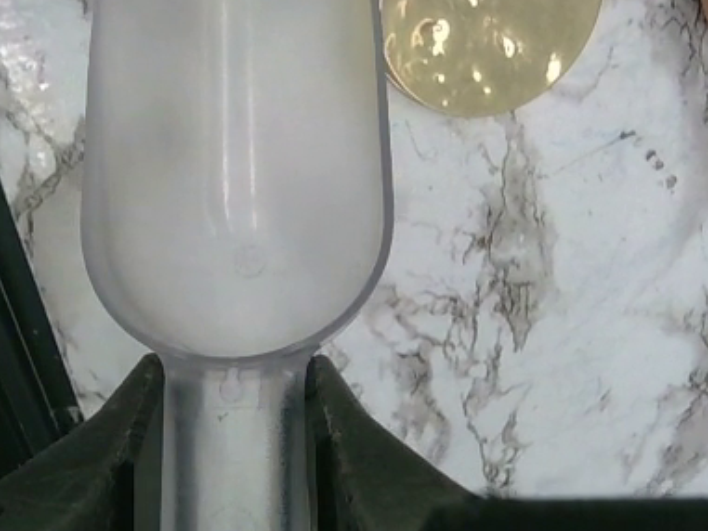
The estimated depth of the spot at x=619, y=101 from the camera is 305 mm.
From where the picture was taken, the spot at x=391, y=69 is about 263 mm away.
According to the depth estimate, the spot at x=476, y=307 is 342 mm from the camera.
